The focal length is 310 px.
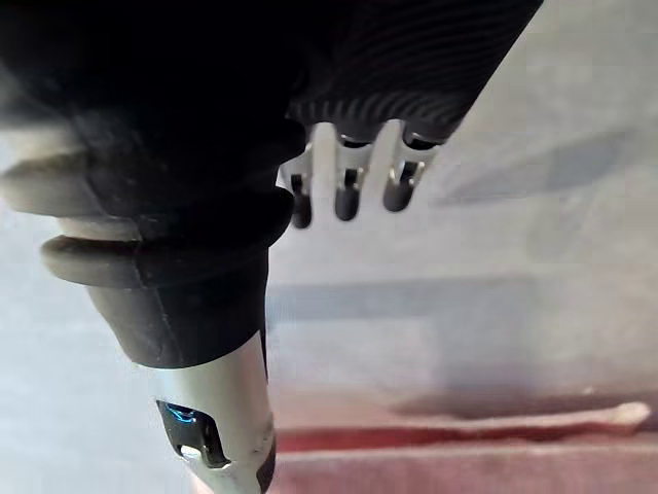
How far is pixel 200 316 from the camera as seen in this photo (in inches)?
2.57

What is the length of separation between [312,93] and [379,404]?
233 mm

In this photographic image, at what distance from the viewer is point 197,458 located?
0.283 ft

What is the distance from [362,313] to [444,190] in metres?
0.097

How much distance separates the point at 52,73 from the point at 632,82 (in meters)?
0.253

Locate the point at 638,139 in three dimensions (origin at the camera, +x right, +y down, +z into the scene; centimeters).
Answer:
(18.0, -6.6, 17.8)

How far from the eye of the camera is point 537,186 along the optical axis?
189 mm

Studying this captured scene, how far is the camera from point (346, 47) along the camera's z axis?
6.2 centimetres

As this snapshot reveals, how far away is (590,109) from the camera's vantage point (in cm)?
17.6

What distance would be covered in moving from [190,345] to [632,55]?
25.4 cm

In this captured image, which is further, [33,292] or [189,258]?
[33,292]

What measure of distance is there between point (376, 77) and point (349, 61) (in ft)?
0.036

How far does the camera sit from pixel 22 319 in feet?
0.777

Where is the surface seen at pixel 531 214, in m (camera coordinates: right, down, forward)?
(0.127, -0.025, 0.194)

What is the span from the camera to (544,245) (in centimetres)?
19.9

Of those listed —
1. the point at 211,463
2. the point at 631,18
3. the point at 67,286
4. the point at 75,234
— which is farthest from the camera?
the point at 67,286

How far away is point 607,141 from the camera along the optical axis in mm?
180

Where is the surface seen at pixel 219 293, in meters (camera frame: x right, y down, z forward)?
(-0.022, 0.008, 0.065)

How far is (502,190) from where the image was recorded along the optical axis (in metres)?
0.191

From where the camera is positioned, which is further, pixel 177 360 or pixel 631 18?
pixel 631 18

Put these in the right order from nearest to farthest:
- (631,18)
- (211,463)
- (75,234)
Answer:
(75,234) < (211,463) < (631,18)

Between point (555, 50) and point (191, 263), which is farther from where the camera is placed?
point (555, 50)

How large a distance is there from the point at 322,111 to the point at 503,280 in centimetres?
17.9
